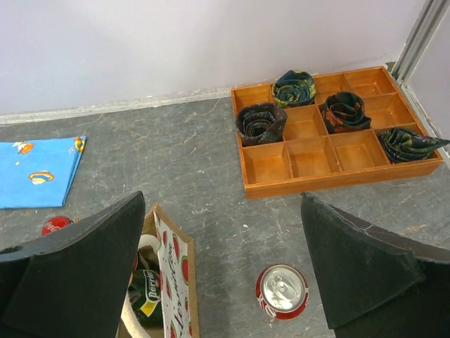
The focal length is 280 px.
* **proximity winner the can @ (282, 286) vs the blue cloth @ (38, 168):** can
* **estimated width of the can @ (282, 286) (cm):** 6.2
* **the orange compartment tray @ (313, 160) camera distance (cm):** 54.7
* **straight-line distance the blue cloth @ (38, 168) to the can @ (282, 286) (cm):** 58.7
